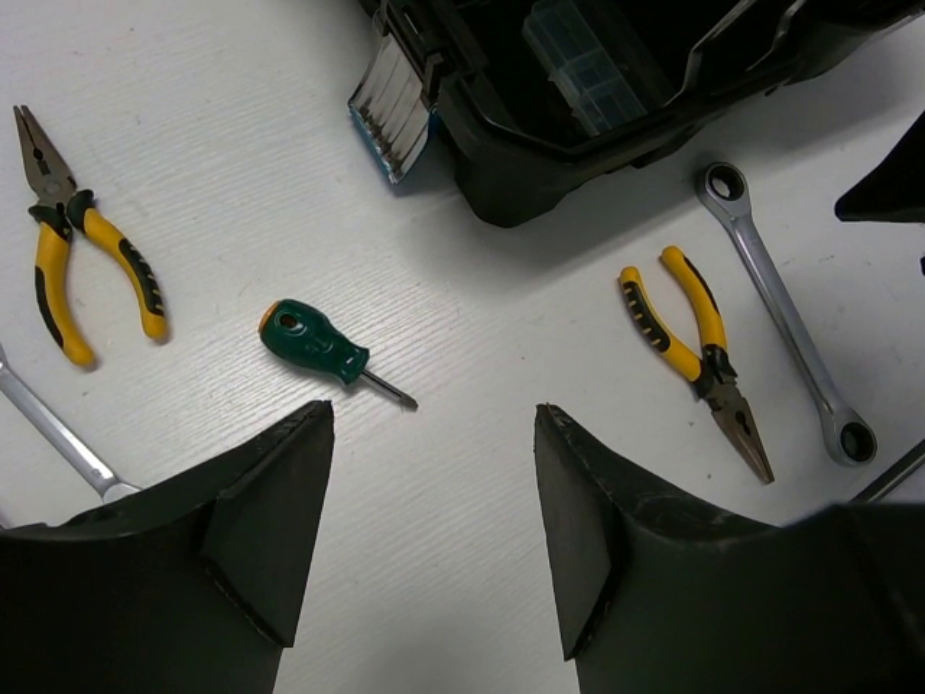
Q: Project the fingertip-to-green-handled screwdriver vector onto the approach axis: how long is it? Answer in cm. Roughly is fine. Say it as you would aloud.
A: twelve centimetres
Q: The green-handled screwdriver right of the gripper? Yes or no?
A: no
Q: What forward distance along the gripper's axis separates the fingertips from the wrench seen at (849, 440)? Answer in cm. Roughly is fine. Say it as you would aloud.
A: twelve centimetres
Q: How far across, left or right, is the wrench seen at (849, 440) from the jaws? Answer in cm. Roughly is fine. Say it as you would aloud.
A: twenty-eight centimetres right
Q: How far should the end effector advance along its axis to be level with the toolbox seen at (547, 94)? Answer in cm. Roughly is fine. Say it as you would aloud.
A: thirty-one centimetres
